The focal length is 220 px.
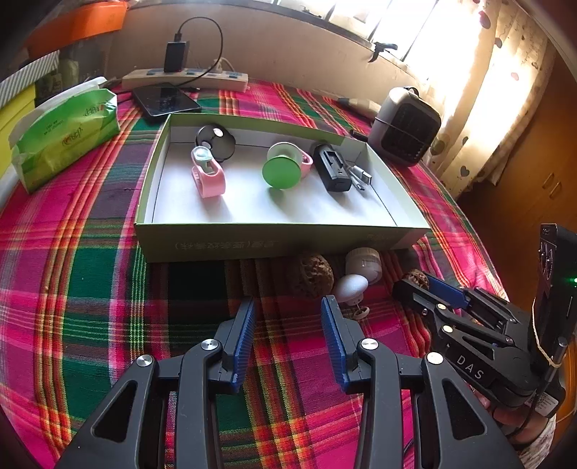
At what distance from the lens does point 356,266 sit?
0.490 ft

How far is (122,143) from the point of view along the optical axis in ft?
0.56

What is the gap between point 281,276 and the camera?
14.8 centimetres

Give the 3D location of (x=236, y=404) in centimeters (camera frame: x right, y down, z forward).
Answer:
(-2.8, 8.4, 9.3)

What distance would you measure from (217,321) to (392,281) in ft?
0.48

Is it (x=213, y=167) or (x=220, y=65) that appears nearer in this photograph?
(x=213, y=167)

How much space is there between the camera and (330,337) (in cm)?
9.2

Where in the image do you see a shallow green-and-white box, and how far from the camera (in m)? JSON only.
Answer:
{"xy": [274, 242], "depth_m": 0.135}

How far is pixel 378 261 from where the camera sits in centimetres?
15.1

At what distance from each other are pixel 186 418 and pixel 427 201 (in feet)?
1.30

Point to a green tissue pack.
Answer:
(64, 133)

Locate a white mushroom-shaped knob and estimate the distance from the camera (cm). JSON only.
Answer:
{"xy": [350, 287], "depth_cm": 13.9}

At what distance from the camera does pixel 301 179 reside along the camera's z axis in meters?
0.22

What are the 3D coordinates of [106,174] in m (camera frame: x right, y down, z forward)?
(-0.165, -0.065, 0.144)

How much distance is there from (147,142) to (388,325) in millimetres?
286

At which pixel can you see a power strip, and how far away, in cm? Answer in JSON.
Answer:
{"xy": [184, 77], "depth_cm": 28.3}

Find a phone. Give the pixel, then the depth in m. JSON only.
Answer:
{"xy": [163, 99], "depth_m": 0.231}

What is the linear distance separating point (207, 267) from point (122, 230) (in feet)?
0.23

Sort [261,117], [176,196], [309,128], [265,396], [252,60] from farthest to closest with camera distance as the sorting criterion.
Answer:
1. [252,60]
2. [261,117]
3. [309,128]
4. [176,196]
5. [265,396]

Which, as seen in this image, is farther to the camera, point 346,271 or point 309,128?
point 309,128

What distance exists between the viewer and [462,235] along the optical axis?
30.5 cm

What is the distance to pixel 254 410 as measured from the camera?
0.09m
